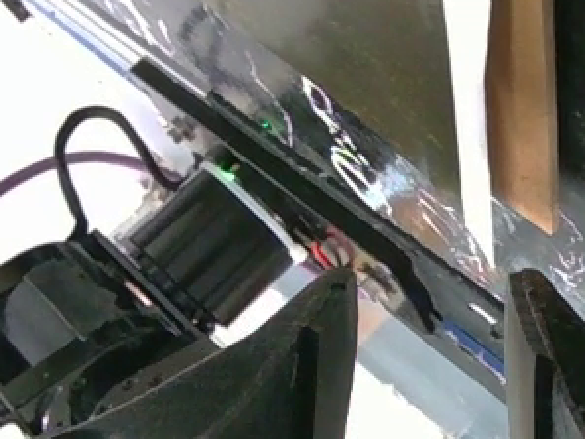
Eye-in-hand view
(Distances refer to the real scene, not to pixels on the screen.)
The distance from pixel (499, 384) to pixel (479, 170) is two hundred thirty millimetres.
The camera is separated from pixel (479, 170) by one hundred fifty-eight millimetres.
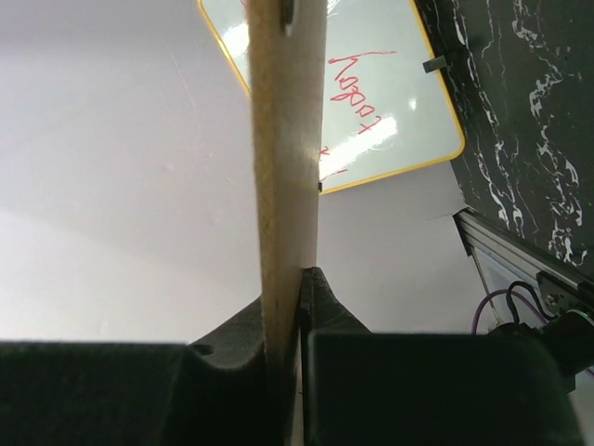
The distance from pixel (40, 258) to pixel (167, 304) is two hundred eleven millimetres.
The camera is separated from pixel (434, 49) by four hundred ninety-two millimetres.
